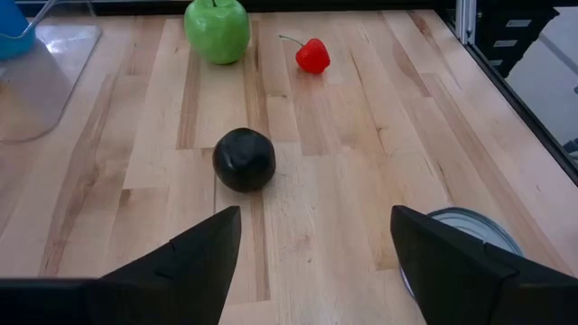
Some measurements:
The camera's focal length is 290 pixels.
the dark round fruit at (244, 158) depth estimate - 24 centimetres.
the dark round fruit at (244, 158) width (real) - 6 centimetres.
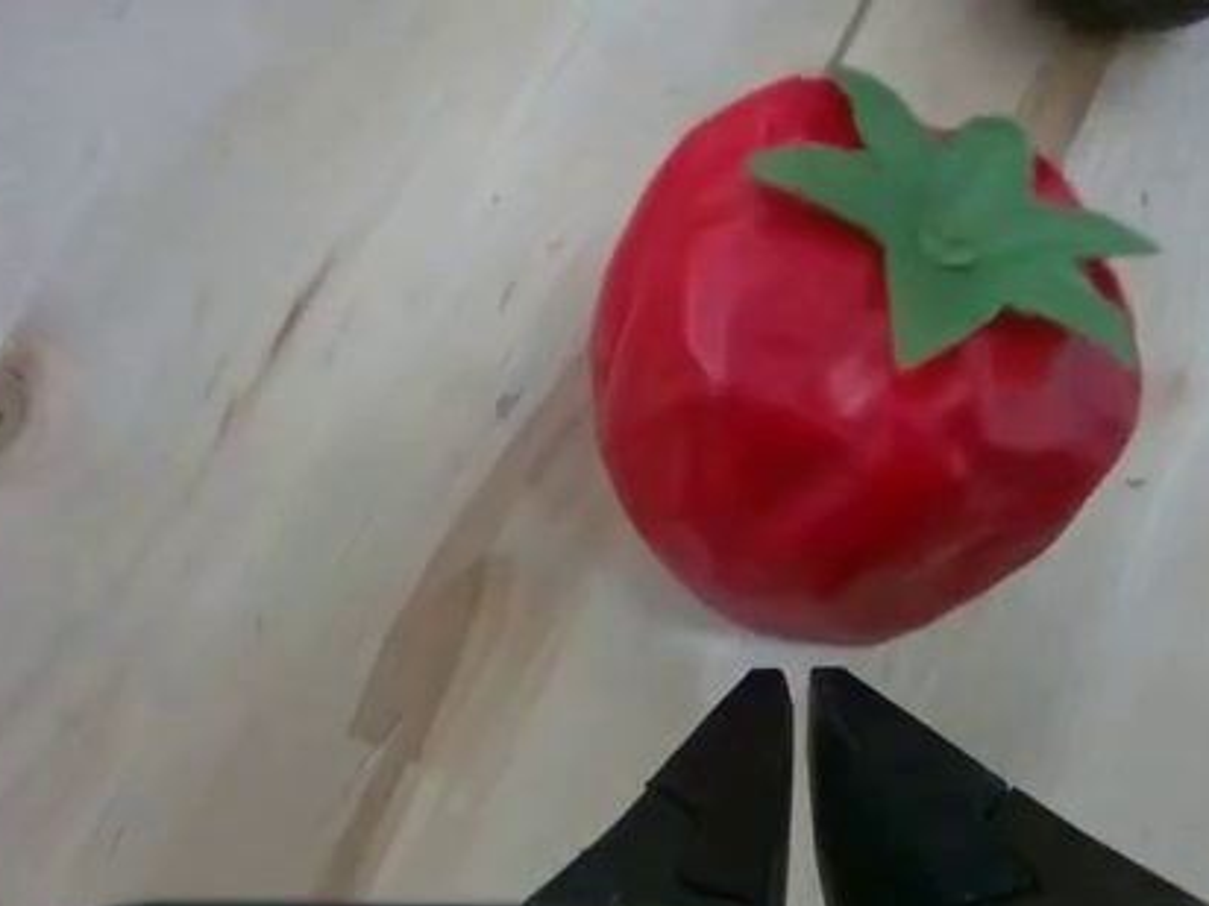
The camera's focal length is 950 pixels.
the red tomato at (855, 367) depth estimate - 9 centimetres.
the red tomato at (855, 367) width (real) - 6 centimetres.
